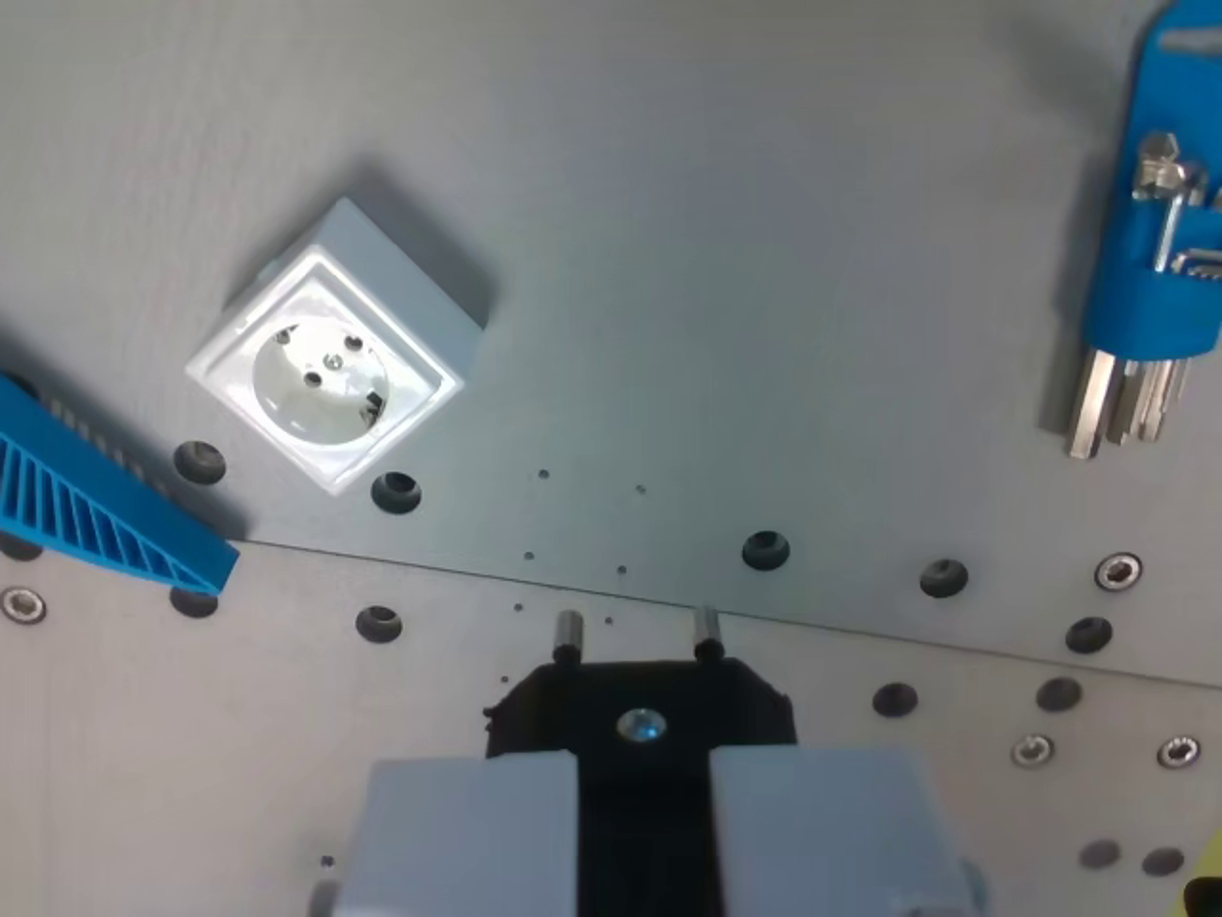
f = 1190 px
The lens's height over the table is 371mm.
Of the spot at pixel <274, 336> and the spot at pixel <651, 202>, the spot at pixel <651, 202> is lower.
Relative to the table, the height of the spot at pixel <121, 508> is 27mm.
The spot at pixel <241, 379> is 49mm above the table.
